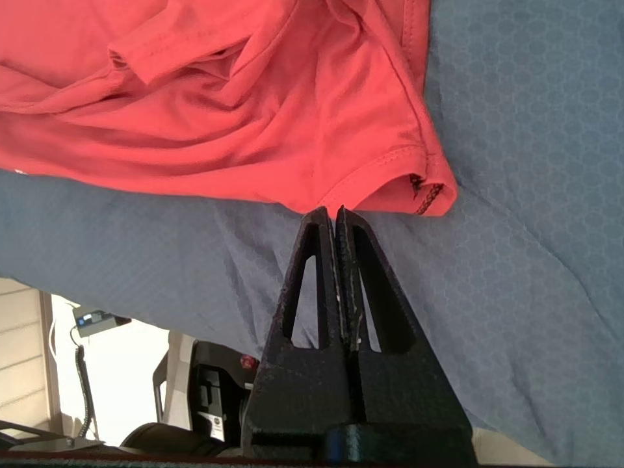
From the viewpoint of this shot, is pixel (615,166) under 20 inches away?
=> yep
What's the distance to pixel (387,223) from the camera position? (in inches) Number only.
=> 8.7
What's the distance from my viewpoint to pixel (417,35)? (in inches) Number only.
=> 8.0
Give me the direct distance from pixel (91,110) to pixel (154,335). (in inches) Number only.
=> 41.7
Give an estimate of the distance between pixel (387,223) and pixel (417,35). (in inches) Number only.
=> 3.7
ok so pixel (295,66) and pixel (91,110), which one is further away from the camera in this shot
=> pixel (91,110)
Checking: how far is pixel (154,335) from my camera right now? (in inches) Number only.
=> 48.9
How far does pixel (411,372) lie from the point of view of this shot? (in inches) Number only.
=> 3.2
